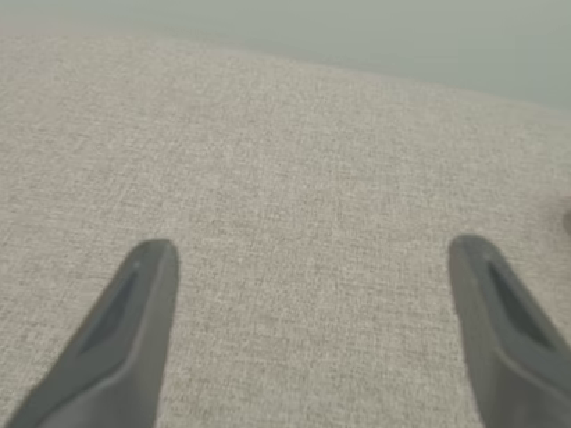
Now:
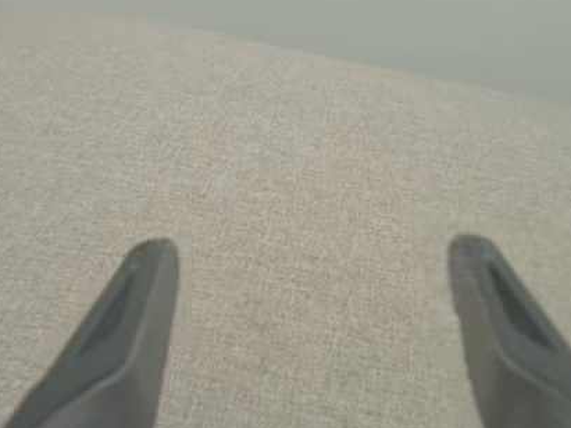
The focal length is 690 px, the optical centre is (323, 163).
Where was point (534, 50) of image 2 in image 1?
[532, 41]
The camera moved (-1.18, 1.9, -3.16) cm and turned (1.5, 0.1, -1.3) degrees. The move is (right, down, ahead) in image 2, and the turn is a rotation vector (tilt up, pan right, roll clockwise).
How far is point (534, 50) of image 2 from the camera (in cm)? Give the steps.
Match in image 1: (532, 41)
Lens distortion: small
Corrected for the turn = (532, 41) rotated by (-1.5, -0.1, 1.3) degrees = (532, 64)
Shift in y = 64 − 50 = 14 px
Pixels from centre = 64 − 163 = -99 px
Depth = (focal length × move down − pixels from centre × move ahead) ÷ shift = (690 × 1.9 − (-99) × (-3.16)) ÷ 14 = (1311 − 312.84) ÷ 14 = 998.16 ÷ 14 = 71.3 cm
